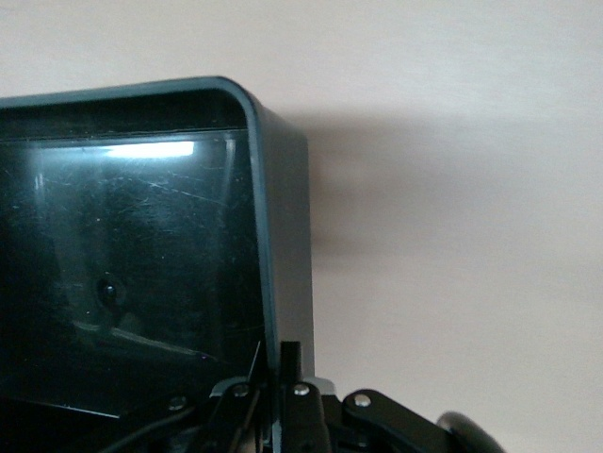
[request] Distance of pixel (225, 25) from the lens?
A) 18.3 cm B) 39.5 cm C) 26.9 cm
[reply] C)
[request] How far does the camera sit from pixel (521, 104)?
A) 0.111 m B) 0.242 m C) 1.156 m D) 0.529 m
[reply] B)
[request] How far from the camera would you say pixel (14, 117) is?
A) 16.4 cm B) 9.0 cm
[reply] A)
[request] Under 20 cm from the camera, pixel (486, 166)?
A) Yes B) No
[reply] B)
